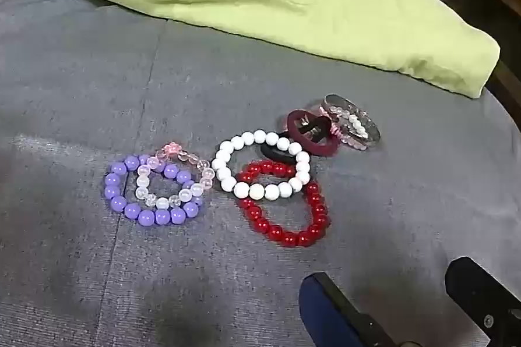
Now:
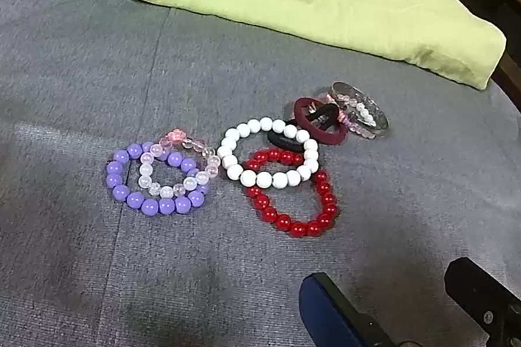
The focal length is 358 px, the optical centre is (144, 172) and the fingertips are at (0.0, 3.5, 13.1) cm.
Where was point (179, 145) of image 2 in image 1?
[175, 158]
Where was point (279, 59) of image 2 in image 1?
[273, 72]
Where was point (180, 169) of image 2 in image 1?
[176, 181]
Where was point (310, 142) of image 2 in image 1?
[302, 154]
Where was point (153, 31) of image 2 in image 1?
[150, 44]
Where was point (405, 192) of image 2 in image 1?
[395, 202]
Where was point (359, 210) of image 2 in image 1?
[349, 220]
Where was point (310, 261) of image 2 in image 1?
[301, 270]
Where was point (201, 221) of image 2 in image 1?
[196, 231]
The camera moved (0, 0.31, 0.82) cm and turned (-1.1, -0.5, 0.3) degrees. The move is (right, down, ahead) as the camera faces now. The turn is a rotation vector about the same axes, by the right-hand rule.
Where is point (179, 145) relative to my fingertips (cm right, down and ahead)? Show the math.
In image 1: (175, 158)
Lens distortion: small
Without the rotation = (175, 158) rotated by (1.1, 0.5, -0.3) degrees = (178, 151)
Parallax in y = 151 - 145 = 6 px, too small to triangulate
Depth by eye ≈ 23.2 cm
Right of the camera = (x - centre x) · depth / focal length = (179 - 144) · 23.2 / 358 = 2.3 cm
Down from the camera = (y - centre y) · depth / focal length = (145 - 172) · 23.2 / 358 = -1.7 cm
From the fingertips = (right, down, depth) - fingertips = (2.3, -1.7, 23.2) - (0.0, 3.5, 13.1) = (2.3, -5.2, 10.1) cm
Would closing now pinch that exact spot? no
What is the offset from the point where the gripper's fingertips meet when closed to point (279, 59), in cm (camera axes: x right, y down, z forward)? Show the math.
In image 1: (273, 72)
Lens distortion: too large to triangulate
Depth by eye ≈ 31.2 cm
Right of the camera ≈ 12.9 cm
Down from the camera ≈ -10.8 cm
From the fingertips = (right, down, depth) - fingertips = (12.9, -10.8, 31.2) - (0.0, 3.5, 13.1) = (12.9, -14.3, 18.1) cm
Would closing now pinch that exact spot? no
